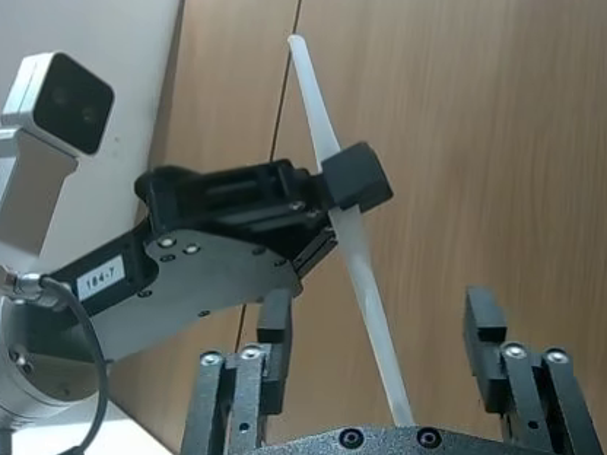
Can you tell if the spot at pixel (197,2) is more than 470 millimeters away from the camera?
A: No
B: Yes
B
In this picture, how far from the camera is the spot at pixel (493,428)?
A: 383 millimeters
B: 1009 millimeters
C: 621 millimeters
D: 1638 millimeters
A
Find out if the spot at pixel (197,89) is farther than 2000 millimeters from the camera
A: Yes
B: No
B
